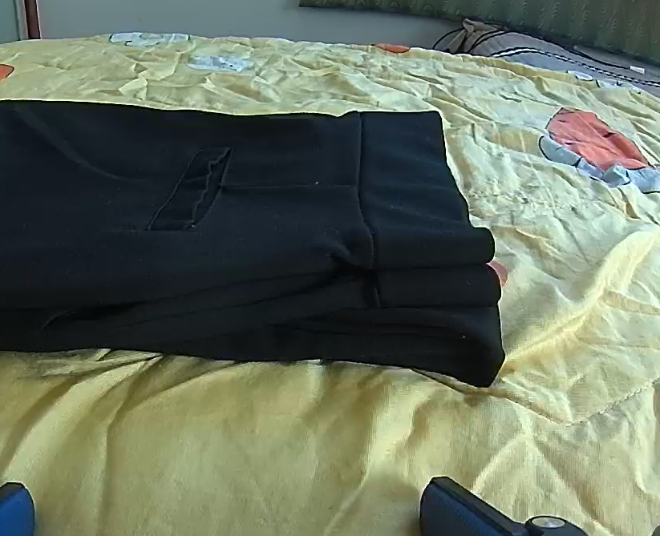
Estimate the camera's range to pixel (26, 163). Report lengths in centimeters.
26 cm.
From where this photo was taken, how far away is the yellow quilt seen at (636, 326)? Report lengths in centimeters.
22 cm.
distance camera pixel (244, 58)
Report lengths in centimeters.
59 cm.
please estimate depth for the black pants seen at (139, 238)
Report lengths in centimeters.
19 cm.
